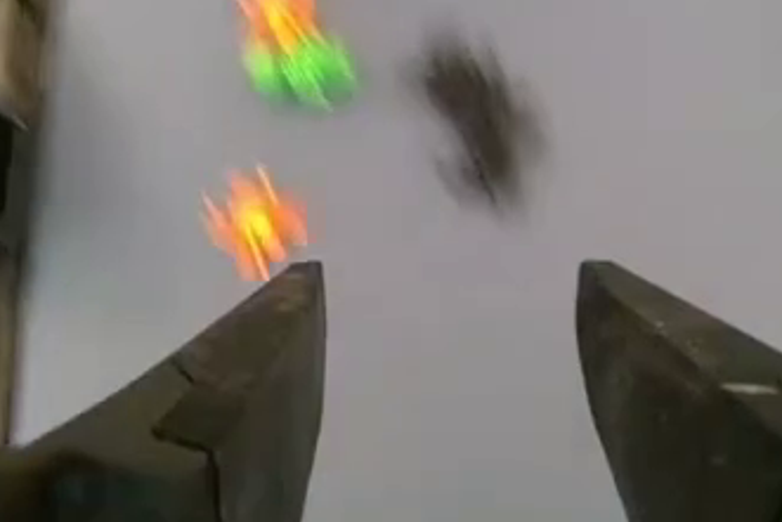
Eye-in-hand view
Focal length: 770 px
If you flipped this picture across its horizontal axis, on which side of the black spider @ <464, 83> would the orange spider @ <258, 225> be: left or right?
Options: right | left
left
If a tool must reach the orange spider @ <258, 225> from the side facing the black spider @ <464, 83>, is that right or left, from the camera's view?
Options: right | left
right
